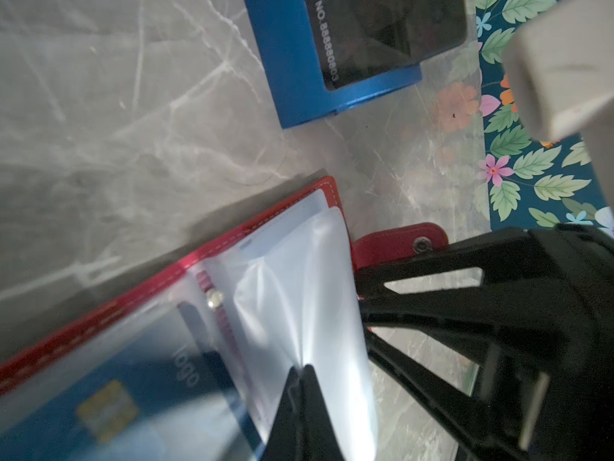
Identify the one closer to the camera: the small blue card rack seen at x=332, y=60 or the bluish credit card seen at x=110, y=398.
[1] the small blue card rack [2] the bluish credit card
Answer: [2] the bluish credit card
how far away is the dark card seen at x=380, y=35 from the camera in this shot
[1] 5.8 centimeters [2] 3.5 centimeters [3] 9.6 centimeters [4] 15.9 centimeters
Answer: [3] 9.6 centimeters
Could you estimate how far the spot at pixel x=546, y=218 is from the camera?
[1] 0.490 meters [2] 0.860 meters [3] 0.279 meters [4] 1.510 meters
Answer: [1] 0.490 meters
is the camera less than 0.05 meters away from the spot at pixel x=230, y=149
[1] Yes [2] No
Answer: [2] No
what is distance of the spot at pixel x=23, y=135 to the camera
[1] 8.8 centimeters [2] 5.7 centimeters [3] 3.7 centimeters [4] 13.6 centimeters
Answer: [2] 5.7 centimeters
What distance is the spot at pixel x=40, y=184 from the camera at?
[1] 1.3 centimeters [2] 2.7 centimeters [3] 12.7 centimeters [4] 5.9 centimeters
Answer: [4] 5.9 centimeters
